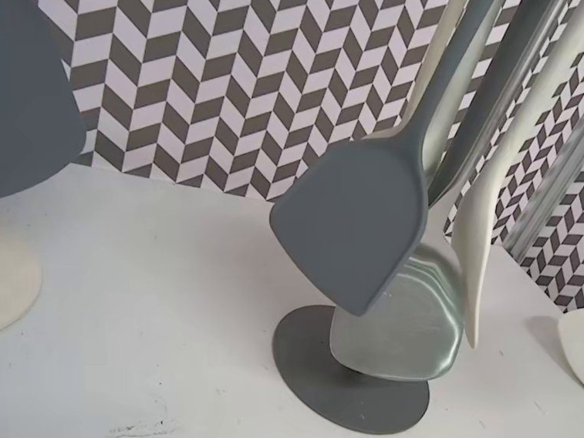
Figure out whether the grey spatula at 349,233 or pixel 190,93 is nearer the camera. The nearer one is the grey spatula at 349,233.
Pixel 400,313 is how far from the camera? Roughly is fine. Somewhere near 333 mm.
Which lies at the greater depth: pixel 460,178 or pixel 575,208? Pixel 575,208 is the farther one.
